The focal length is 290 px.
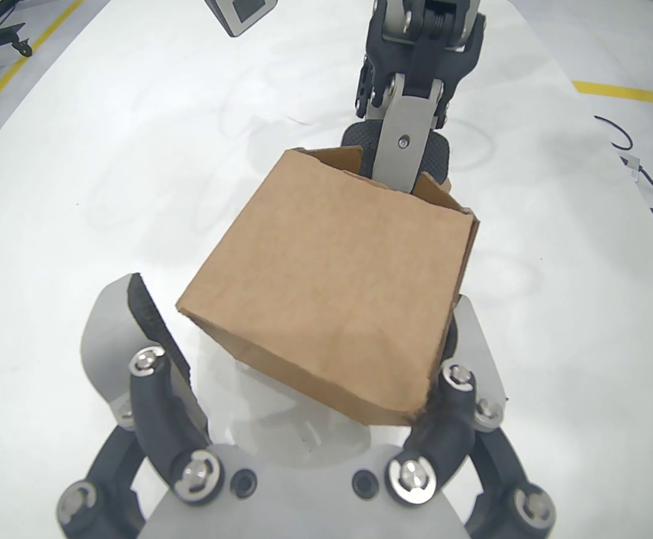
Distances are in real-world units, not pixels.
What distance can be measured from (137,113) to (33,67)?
7.283 feet

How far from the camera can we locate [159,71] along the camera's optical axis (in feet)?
0.940

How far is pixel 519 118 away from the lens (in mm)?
274

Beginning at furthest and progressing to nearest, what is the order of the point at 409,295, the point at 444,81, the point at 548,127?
the point at 548,127, the point at 444,81, the point at 409,295

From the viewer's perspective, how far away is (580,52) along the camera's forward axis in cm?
150.9

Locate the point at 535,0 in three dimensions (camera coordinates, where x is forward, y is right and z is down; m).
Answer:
(1.831, 1.387, -1.780)

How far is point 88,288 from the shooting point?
0.169m

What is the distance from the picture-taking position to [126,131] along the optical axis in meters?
0.240

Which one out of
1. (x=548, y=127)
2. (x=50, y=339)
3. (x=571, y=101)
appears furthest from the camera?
(x=571, y=101)

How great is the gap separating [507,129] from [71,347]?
0.377 m

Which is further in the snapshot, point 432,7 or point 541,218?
point 541,218

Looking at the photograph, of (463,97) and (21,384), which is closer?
(21,384)

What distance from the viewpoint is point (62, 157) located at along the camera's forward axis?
223mm

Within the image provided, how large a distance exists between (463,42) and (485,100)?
20.4cm

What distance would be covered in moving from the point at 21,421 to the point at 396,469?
0.654 feet

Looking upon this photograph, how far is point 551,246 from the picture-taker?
205 millimetres

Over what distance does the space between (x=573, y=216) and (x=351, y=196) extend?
21.3 cm

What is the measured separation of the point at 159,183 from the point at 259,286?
0.181 meters

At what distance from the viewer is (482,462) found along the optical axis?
0.078 meters

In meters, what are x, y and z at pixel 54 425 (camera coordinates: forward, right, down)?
(0.130, -0.145, 0.083)

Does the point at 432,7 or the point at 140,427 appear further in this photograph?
the point at 432,7

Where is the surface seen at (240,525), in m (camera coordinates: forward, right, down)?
(0.047, -0.016, 0.047)

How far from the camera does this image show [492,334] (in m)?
0.171
